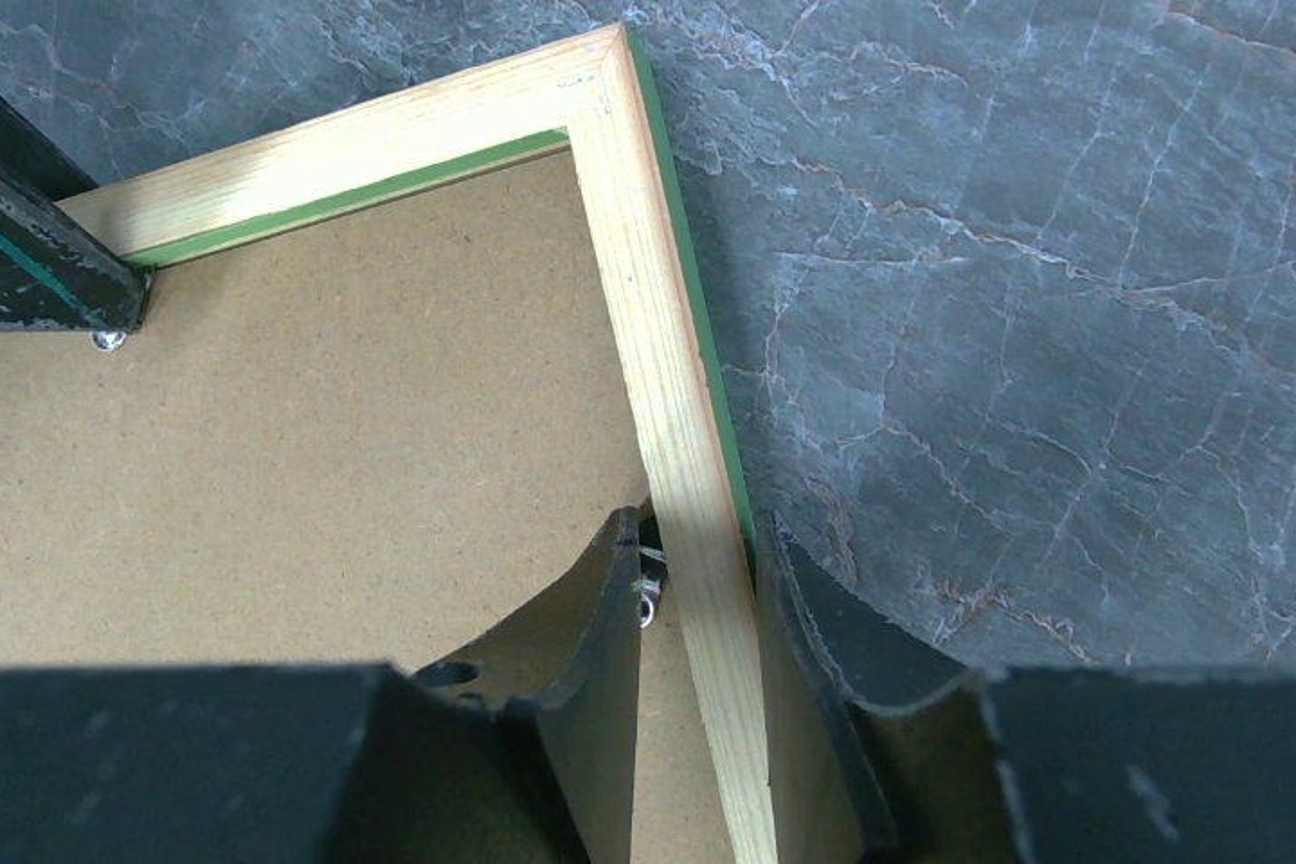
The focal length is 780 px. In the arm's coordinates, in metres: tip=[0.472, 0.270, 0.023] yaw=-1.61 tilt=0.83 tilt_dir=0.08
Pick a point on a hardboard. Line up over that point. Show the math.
Hardboard: at (297, 485)
Where the gripper would land: (704, 524)
Error right in the image ≈ -0.089 m
Error up in the image ≈ 0.006 m
Image right, in the arm's axes = (cos(yaw), sin(yaw)) = (cos(-1.61), sin(-1.61)) = (-0.039, -0.999)
Image up, in the arm's axes = (-sin(yaw), cos(yaw)) = (0.999, -0.039)
Move = error right * image right + error up * image up = -0.089 * (-0.039, -0.999) + 0.006 * (0.999, -0.039) = (0.009, 0.089) m
Goal = tip + move = (0.472, 0.270) + (0.009, 0.089) = (0.481, 0.359) m
Length of the move = sqrt(0.009^2 + 0.089^2) = 0.089 m
Lined up before moving (within 0.02 m)? 0.089 >= 0.02, so no
